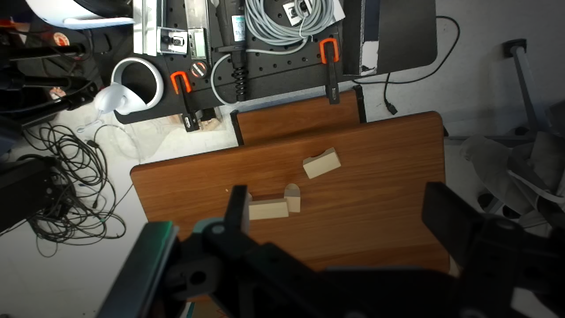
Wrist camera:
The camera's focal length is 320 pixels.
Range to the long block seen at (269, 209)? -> Seen from the camera, the long block seen at (269, 209) lies at a depth of 1.9 feet.
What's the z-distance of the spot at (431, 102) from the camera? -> In this image, the depth of the spot at (431, 102) is roughly 4.3 feet.
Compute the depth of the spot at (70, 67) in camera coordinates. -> Relative to the camera, the spot at (70, 67) sits at a depth of 2.1 feet.
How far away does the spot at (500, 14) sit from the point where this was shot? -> The spot at (500, 14) lies at roughly 3.8 feet from the camera.
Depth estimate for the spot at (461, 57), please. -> From the lens, the spot at (461, 57) is about 4.1 feet away.
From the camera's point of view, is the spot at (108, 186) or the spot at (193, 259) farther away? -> Of the spot at (193, 259) and the spot at (108, 186), the one sitting further away is the spot at (108, 186).
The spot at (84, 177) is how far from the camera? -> The distance between the camera and the spot at (84, 177) comes out to 5.7 feet.
